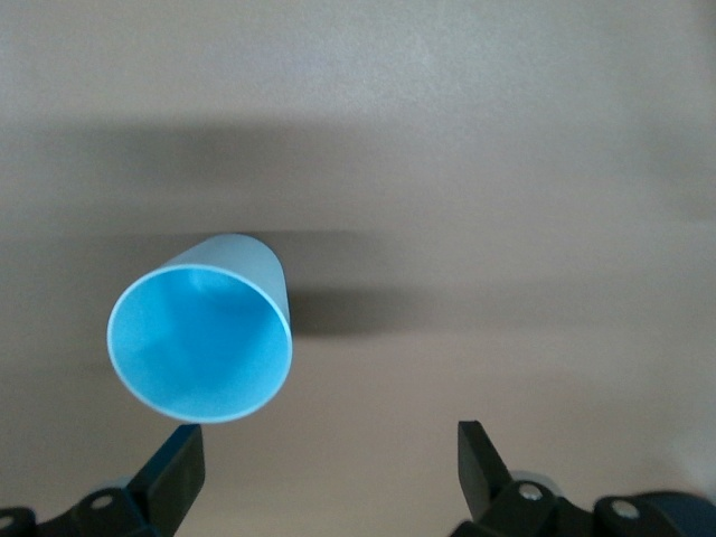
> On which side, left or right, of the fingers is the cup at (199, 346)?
Left
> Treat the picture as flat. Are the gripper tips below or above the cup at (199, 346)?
Below
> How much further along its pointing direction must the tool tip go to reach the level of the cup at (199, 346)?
Roughly 7.3 cm
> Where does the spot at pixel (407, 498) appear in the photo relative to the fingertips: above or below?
Below
